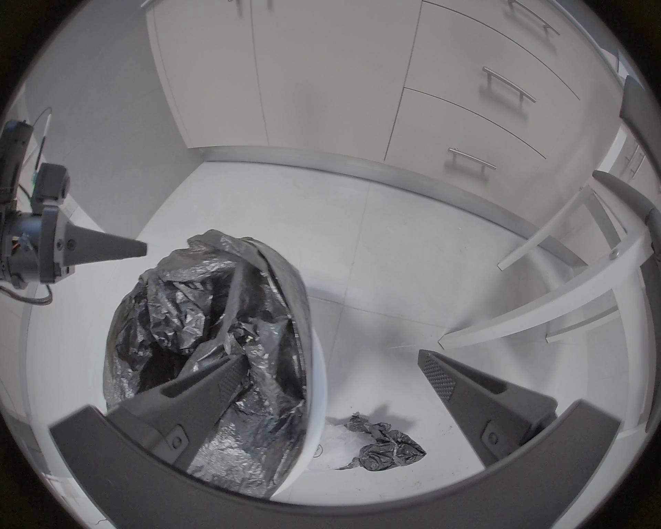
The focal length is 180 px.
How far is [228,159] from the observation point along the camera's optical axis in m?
0.63

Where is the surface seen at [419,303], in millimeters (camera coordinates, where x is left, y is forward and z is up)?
(-210, 396, -93)

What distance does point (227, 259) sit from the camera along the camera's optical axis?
115 millimetres

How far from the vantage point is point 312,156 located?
55.8 centimetres

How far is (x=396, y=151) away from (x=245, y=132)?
482 mm

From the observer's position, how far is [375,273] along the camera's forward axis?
0.43 meters

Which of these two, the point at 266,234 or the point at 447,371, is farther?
the point at 266,234

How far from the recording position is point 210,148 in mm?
584

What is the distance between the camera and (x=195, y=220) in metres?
0.48

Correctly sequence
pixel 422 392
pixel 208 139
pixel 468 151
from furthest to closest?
pixel 208 139 > pixel 468 151 > pixel 422 392

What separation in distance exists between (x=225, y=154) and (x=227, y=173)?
10.7 cm

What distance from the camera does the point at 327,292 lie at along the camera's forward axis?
39.9cm

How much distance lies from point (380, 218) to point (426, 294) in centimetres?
25.3

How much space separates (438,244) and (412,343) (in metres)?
0.30

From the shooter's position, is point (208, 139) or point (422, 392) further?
point (208, 139)

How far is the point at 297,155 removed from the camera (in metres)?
0.57

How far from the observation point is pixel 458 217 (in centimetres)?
54.8

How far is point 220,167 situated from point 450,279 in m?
0.93

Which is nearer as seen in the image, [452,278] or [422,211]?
[452,278]

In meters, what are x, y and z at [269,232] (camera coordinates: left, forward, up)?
(0.171, 0.468, 0.086)

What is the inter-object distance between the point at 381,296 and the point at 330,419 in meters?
0.28

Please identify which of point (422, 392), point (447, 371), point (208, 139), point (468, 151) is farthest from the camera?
point (208, 139)

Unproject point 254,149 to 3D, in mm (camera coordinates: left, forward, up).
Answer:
(292, 568, 433)
